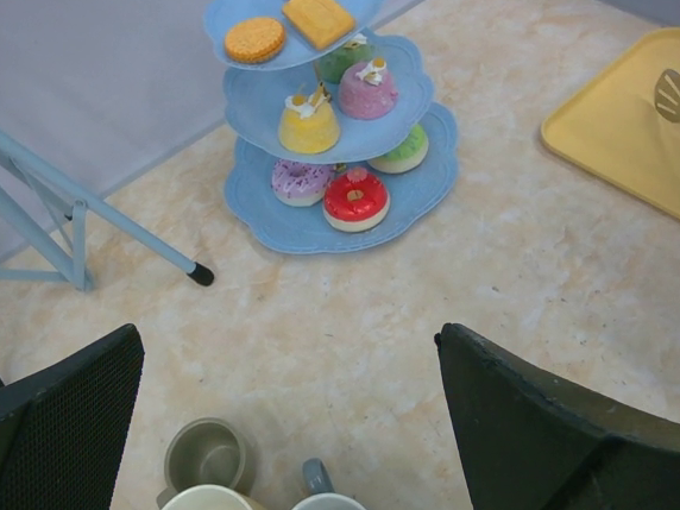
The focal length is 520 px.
After a quarter turn to the left, which edge would the top tier be closer to, the bottom or top?
bottom
With columns numbered from the right edge, is the column shift that would bring the top tier to the centre negative or positive?
negative
If the gripper moved a little to the left in this view, would it get closer to the red doughnut?
no
